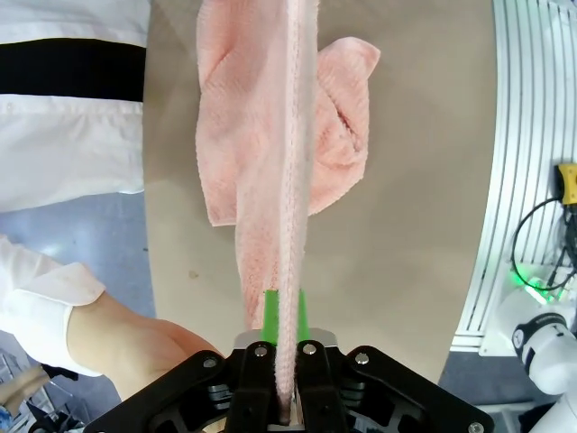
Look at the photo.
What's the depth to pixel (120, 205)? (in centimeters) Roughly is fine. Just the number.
164

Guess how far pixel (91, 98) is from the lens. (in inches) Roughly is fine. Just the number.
17

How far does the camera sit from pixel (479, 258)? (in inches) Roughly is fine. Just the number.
24

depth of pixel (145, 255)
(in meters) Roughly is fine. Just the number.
1.68

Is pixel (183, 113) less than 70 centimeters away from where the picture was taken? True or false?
true

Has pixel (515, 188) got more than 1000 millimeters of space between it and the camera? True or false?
false

